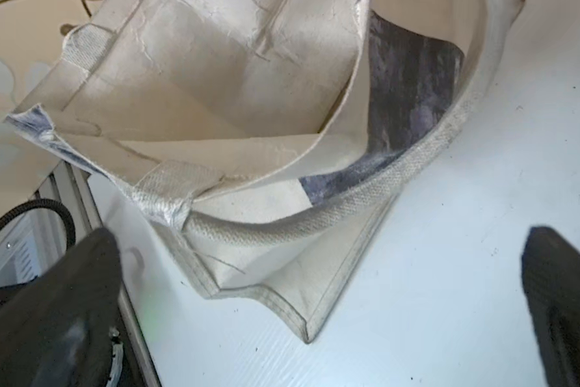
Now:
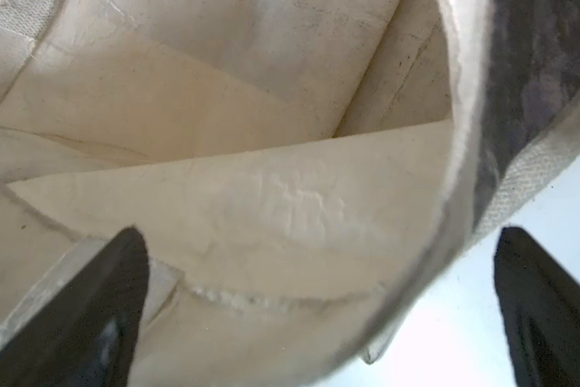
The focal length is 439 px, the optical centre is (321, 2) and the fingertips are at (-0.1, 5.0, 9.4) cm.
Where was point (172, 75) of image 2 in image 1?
[181, 111]
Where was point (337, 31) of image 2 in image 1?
[304, 92]
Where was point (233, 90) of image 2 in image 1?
[222, 129]
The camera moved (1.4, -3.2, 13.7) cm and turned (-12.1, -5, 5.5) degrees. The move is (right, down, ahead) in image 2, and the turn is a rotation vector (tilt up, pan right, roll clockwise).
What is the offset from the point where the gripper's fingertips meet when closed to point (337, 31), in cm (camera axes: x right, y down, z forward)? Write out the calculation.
In image 1: (304, 92)
Lens distortion: small, but non-square pixels can throw off triangulation
Estimated depth ~ 34.8 cm
Right of the camera ~ 1.3 cm
Down from the camera ~ 2.1 cm
Offset = (right, down, depth) - fingertips = (1.3, 2.1, 34.8) - (-0.1, 5.0, 9.4) = (1.4, -2.9, 25.4) cm
Would the fingertips close on that exact spot? no
